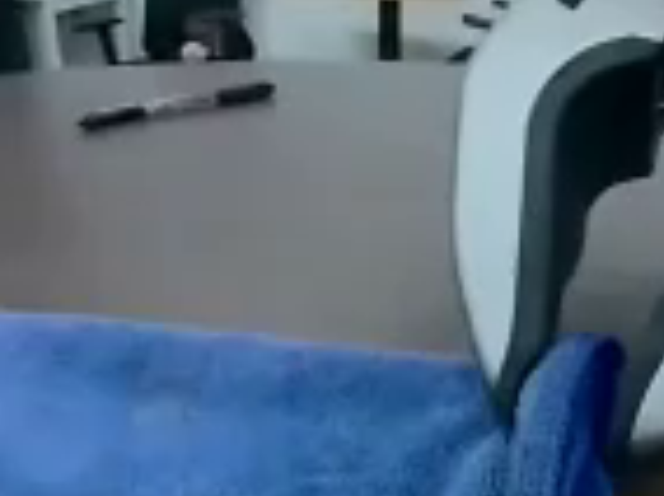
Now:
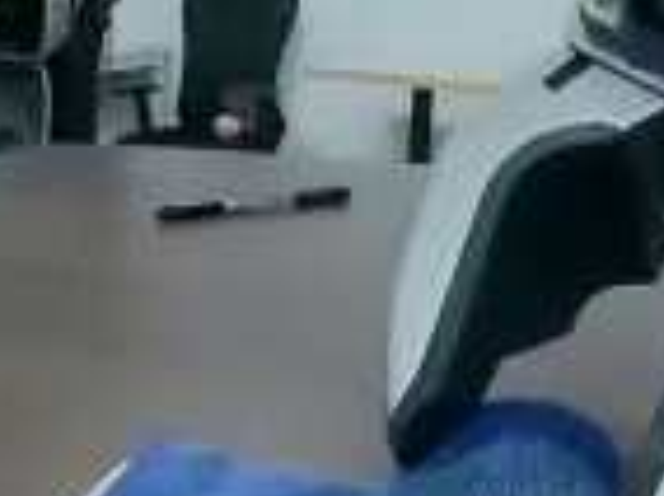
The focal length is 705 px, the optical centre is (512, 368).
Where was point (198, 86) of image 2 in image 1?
[162, 15]
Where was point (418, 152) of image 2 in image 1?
[386, 62]
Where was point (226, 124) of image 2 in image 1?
[192, 50]
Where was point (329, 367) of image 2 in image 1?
[231, 243]
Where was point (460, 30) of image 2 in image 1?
out of view
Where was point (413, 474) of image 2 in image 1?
moved
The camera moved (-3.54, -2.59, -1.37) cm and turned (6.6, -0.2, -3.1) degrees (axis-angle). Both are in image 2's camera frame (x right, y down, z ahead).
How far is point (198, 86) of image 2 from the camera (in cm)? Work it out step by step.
Match in image 1: (162, 15)
Lens distortion: too large to triangulate
Depth by eye ≈ 250.8 cm
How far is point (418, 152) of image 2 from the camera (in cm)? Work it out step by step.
Match in image 1: (386, 62)
Lens distortion: too large to triangulate
Depth by eye ≈ 234.8 cm
